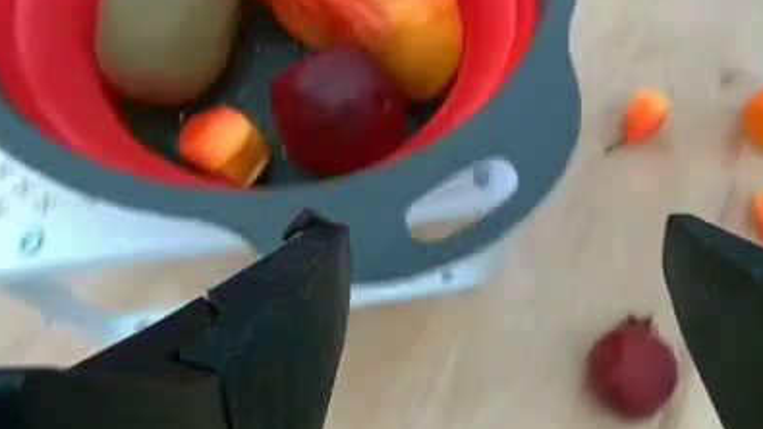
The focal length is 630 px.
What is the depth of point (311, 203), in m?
0.155
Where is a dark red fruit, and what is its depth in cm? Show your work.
Pixel: (632, 370)
Edges: (597, 398), (668, 346)
Apparent size = √((668 − 597)² + (398 − 346)²) = 88 px
True size ≈ 4.6 cm
Depth = focal length × true size ÷ apparent size = 630 × 4.6 ÷ 88 = 32.9 cm
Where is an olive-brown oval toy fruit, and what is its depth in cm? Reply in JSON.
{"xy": [169, 2], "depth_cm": 22.0}
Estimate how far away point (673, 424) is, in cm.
34.4
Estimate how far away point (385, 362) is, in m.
0.344
